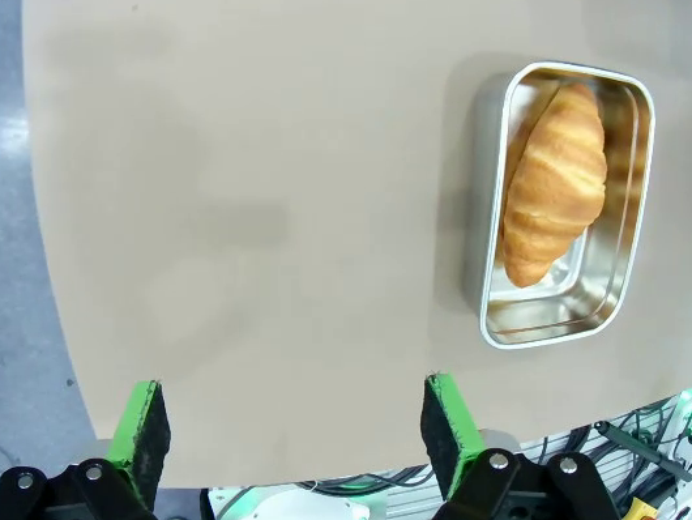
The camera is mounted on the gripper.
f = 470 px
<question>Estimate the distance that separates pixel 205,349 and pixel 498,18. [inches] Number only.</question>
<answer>12</answer>
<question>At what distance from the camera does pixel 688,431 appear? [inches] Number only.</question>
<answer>28</answer>
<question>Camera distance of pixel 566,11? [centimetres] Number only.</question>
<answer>28</answer>
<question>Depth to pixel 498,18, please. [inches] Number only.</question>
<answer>11</answer>
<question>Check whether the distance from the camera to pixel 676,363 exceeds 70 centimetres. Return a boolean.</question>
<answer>false</answer>
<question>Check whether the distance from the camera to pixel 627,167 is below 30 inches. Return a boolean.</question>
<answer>true</answer>
